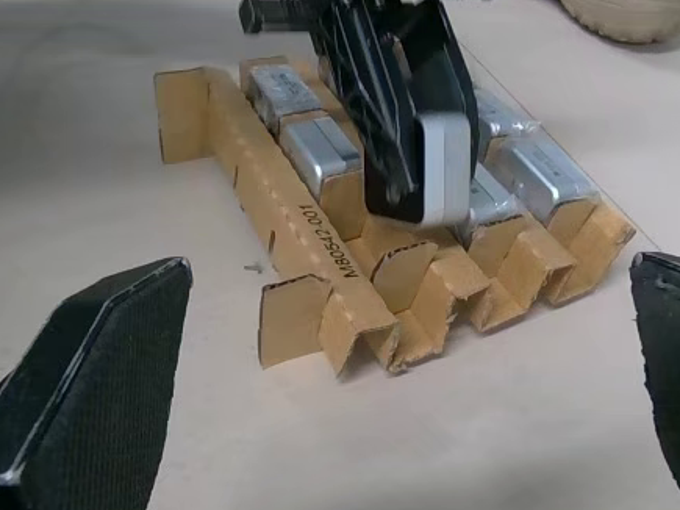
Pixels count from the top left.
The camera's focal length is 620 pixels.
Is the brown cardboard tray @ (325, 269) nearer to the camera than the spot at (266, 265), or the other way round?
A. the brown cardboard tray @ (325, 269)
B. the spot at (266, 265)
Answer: A
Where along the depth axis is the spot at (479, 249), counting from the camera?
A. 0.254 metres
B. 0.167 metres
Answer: A
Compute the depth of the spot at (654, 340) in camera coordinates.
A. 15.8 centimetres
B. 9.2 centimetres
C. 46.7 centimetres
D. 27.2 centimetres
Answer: B
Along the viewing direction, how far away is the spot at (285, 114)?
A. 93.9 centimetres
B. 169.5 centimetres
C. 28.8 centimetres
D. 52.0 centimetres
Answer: C
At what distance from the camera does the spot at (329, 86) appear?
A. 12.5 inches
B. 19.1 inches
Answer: A
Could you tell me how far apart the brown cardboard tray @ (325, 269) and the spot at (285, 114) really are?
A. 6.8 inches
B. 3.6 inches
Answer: B
